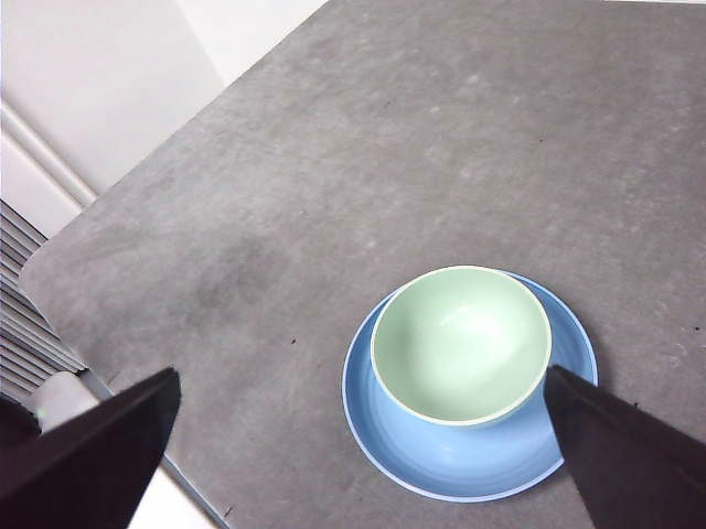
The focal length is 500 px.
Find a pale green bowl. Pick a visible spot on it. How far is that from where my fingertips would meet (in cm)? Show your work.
Where the fingertips would meet: at (365, 382), depth ≈ 12.3 cm
Pale green bowl: at (461, 338), depth ≈ 42.9 cm
Forward = object depth − fingertip depth = 42.9 − 12.3 = 30.6 cm
Right of the fingertips ≈ 8.5 cm
Down from the fingertips ≈ 3.6 cm
Total distance = √(forward² + right² + down²) = √(30.6² + 8.5² + 3.6²) = 32.0 cm
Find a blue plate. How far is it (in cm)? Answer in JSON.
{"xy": [452, 463], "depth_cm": 37.7}
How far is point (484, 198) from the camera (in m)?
0.53
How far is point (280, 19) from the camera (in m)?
1.13
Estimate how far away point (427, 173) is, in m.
0.58
